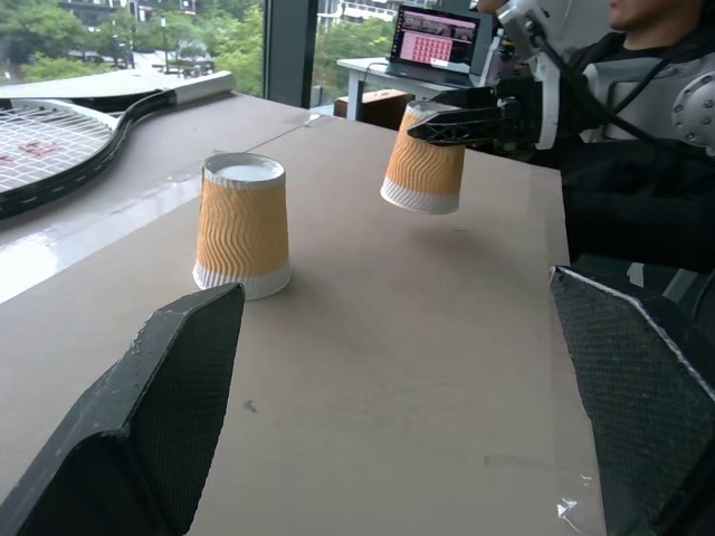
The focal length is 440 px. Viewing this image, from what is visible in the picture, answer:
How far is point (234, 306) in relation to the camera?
0.093 meters

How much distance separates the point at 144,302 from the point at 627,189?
0.863 m

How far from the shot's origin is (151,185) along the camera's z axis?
0.419 meters

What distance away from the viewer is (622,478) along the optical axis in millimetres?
72

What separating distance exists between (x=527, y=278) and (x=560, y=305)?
300mm

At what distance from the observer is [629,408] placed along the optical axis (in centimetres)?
7.2

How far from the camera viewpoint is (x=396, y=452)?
217 millimetres

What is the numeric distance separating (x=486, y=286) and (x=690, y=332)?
300 mm

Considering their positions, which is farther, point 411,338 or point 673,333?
point 411,338

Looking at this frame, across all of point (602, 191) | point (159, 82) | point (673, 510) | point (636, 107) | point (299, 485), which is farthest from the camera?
point (602, 191)

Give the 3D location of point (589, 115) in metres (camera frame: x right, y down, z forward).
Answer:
(0.173, -0.117, 0.327)

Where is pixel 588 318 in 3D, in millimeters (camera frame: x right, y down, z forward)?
(44, 9, 84)

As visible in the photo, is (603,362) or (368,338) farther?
(368,338)

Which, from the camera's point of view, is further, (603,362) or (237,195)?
(237,195)

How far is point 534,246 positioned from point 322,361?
0.887ft

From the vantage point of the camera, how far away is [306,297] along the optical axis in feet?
1.036

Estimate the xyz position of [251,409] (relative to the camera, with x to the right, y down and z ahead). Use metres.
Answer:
(-0.054, 0.071, 0.226)

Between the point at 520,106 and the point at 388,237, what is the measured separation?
0.153 m

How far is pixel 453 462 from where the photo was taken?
0.217 metres

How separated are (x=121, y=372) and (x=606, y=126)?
375 mm

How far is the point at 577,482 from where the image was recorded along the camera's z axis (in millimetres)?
217

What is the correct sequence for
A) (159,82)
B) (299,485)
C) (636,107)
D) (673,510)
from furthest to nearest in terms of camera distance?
(159,82), (636,107), (299,485), (673,510)

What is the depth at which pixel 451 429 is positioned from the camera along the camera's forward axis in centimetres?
23.5
